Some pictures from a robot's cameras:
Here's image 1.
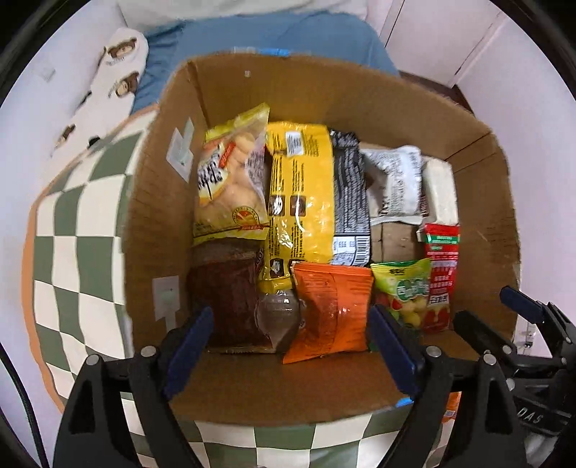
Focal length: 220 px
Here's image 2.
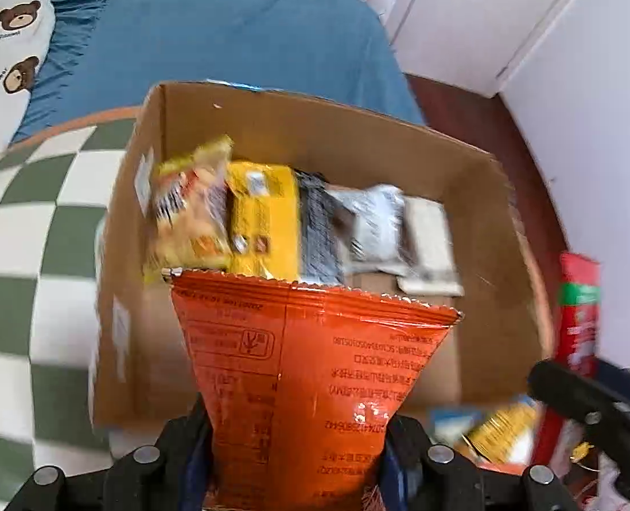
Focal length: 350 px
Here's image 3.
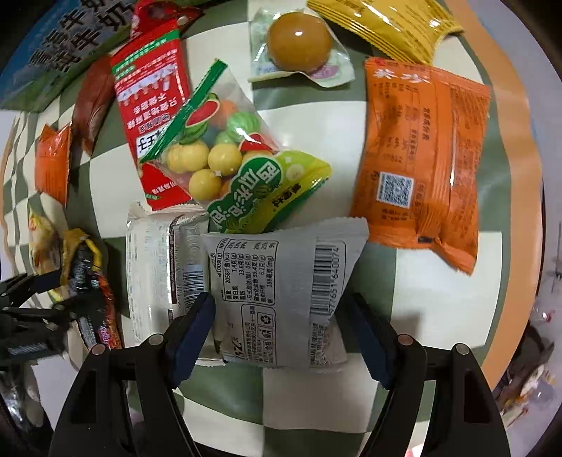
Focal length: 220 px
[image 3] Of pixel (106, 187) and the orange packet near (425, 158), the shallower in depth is the orange packet near (425, 158).
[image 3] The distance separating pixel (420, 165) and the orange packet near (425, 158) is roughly 0.4 cm.
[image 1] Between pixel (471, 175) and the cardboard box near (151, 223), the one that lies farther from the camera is pixel (471, 175).
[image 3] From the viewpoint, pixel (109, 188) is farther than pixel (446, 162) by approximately 4.6 cm.
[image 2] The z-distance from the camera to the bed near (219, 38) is 92.8 cm.
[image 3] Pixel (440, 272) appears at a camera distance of 8.4 cm.
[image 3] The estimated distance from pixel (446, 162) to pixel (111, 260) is 20.5 cm.
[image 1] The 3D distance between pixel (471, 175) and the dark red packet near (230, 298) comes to 31.2 cm.
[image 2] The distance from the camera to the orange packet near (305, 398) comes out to 7.9 cm.
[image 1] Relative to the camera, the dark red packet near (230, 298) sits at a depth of 17.6 cm.
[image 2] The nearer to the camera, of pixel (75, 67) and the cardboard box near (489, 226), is the cardboard box near (489, 226).
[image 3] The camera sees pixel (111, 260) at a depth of 12.2 cm.
